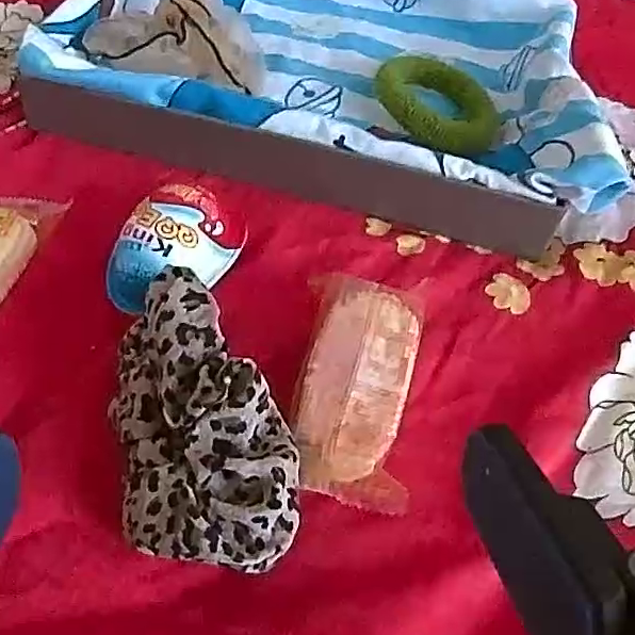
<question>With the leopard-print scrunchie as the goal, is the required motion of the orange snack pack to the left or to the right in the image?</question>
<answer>Left</answer>
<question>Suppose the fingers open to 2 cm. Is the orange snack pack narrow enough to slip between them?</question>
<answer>No</answer>
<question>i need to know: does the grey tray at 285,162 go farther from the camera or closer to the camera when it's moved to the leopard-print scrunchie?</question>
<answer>Closer</answer>
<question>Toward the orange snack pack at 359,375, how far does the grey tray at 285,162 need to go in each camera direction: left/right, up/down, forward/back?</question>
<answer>Right by 2.2 cm, down by 9.0 cm, back by 8.5 cm</answer>
